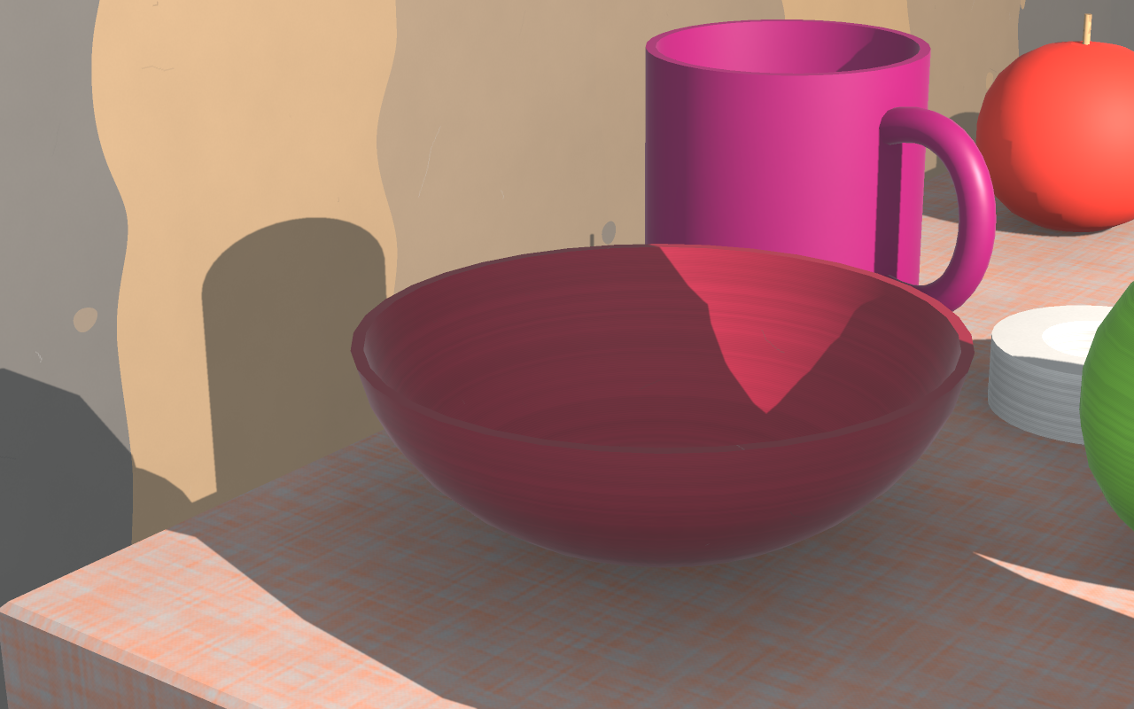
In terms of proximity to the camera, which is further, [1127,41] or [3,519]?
[1127,41]

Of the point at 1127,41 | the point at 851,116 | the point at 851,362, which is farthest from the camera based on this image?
the point at 1127,41

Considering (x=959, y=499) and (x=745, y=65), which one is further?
(x=745, y=65)

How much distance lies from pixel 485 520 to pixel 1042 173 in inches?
11.94

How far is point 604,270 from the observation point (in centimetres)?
53.7

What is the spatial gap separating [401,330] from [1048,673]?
0.590 feet

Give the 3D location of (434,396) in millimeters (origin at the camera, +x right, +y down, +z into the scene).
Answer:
(-33, 10, 499)

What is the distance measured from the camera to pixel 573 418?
521 mm

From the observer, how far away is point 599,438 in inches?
20.38

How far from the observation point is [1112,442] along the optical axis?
0.432m

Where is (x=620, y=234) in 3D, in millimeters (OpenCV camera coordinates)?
(27, -62, 1027)

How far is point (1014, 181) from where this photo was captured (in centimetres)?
68.3

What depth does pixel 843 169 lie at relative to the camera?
555mm

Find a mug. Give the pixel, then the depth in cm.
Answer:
(807, 148), 55.1 cm

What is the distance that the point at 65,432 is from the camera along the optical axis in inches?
29.72

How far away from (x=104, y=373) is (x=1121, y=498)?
1.456ft

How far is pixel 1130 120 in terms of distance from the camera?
2.182 feet

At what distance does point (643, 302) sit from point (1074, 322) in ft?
0.400
